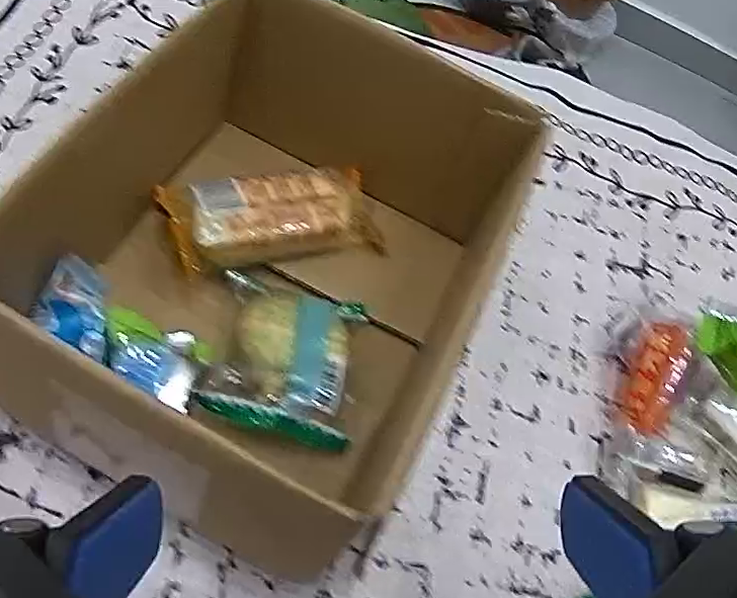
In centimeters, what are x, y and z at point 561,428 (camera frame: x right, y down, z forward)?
(9.2, 6.1, 34.7)

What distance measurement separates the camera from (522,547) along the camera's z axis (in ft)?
1.015

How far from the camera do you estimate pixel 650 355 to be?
345 millimetres

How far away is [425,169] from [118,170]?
0.143m

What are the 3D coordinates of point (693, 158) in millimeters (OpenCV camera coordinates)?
(220, -95, 469)

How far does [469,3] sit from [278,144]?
98.0 cm

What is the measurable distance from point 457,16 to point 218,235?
1044 mm

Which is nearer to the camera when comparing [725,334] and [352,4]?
[725,334]

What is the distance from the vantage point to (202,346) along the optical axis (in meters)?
0.298

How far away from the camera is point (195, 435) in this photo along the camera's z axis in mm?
197

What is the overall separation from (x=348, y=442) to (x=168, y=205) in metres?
0.126

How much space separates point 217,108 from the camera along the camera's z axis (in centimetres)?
36.0

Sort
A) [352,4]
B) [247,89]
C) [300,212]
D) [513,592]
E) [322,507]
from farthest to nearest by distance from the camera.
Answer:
[352,4]
[247,89]
[300,212]
[513,592]
[322,507]

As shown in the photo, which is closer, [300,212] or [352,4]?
[300,212]

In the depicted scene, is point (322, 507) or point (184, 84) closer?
point (322, 507)

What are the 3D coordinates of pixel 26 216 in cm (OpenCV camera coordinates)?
(-11.5, -2.8, 23.4)

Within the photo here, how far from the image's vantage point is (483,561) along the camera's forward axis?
0.301 meters

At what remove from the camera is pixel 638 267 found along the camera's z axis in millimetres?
408

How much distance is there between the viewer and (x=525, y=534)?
31.2 cm

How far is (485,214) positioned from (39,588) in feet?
0.993

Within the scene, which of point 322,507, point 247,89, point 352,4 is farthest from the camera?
point 352,4

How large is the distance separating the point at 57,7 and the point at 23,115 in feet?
0.296

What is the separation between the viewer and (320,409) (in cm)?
28.2
